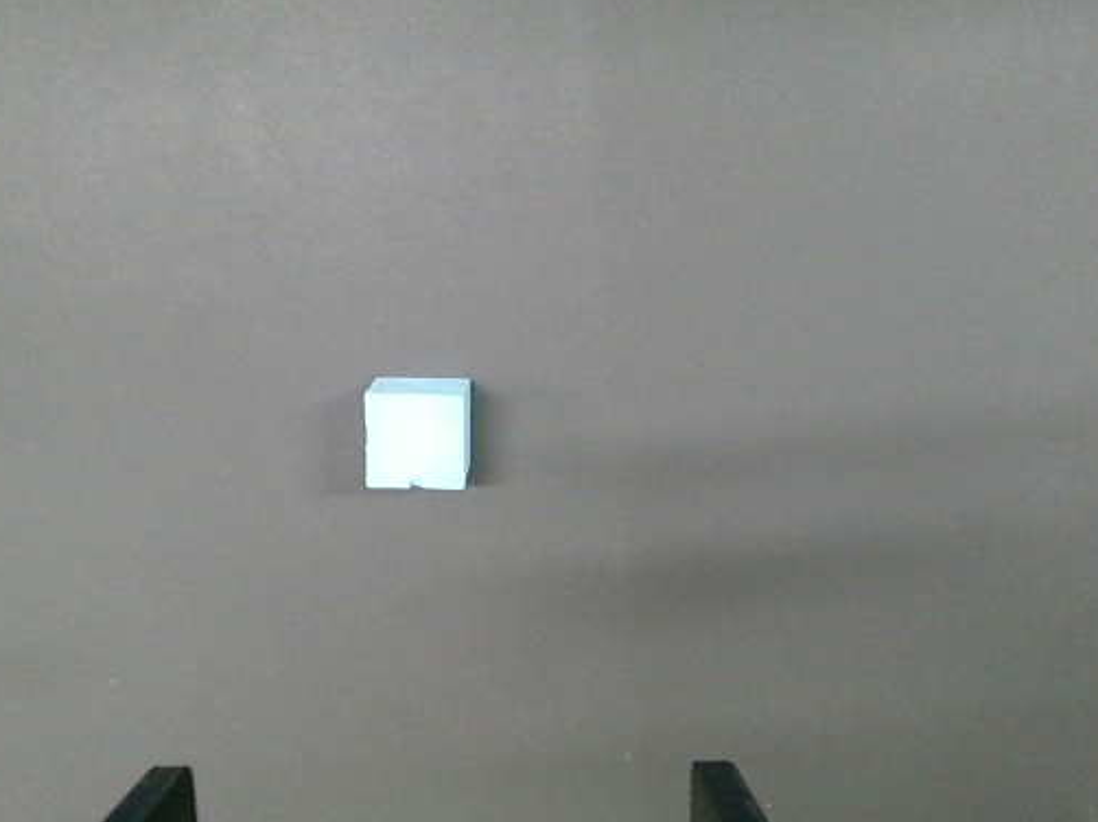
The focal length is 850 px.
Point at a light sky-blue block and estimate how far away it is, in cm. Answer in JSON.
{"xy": [414, 414], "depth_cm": 51.9}
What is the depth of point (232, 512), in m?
0.587
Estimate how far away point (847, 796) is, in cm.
64.7
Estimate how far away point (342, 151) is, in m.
0.520
